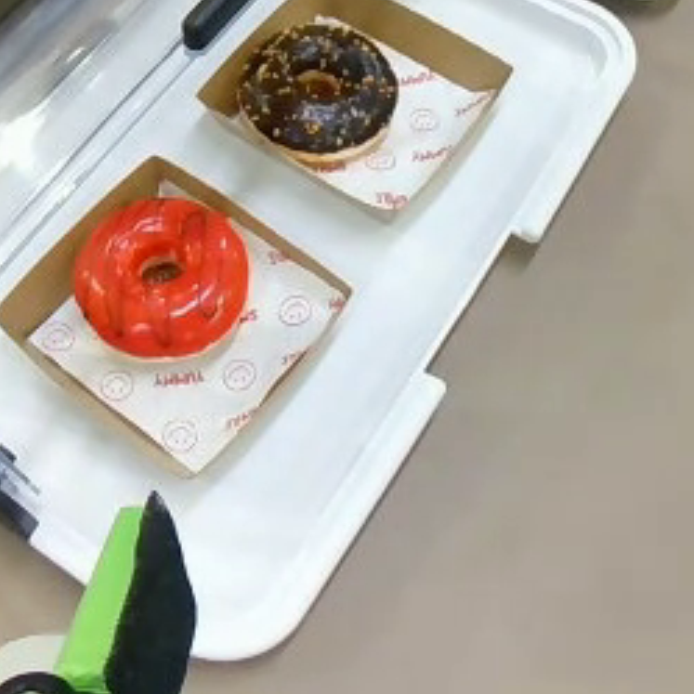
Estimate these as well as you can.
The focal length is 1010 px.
Before the grasp: does the red glazed donut at (x=163, y=266) fit within a 8.3 in grip aperture? (yes/no) -> Yes
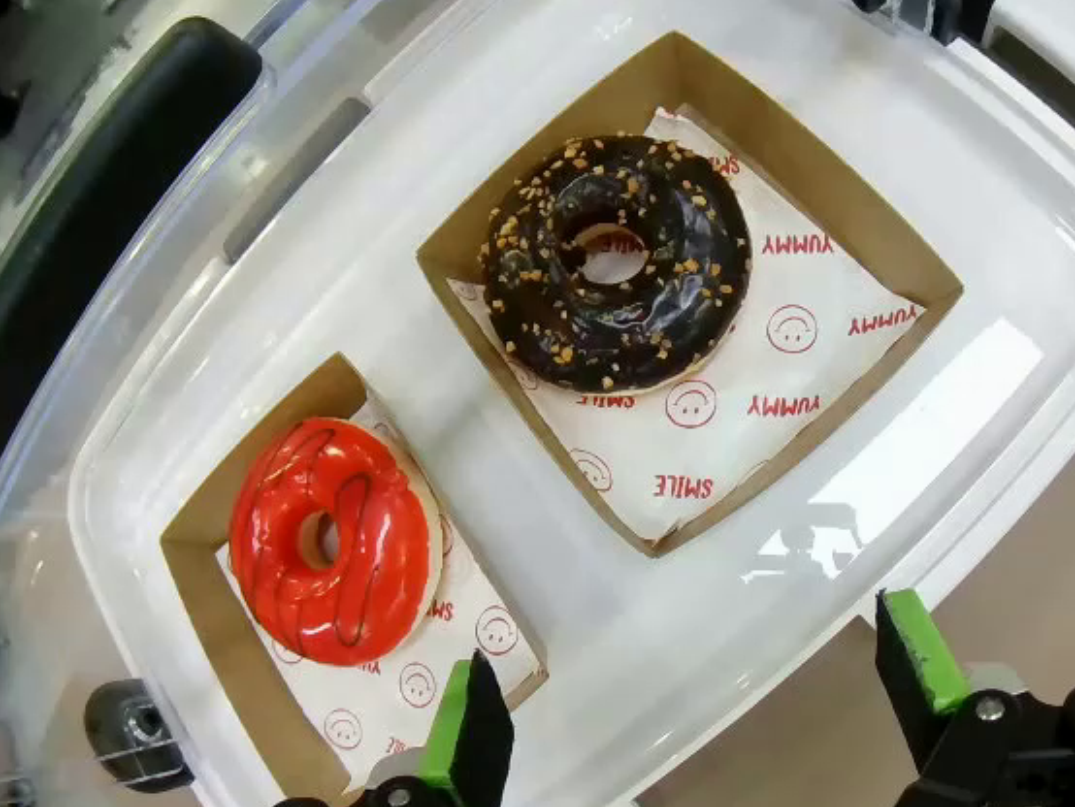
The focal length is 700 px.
Before the grasp: does the chocolate donut at (x=588, y=334) fit within a 2 in grip aperture? (yes/no) -> No
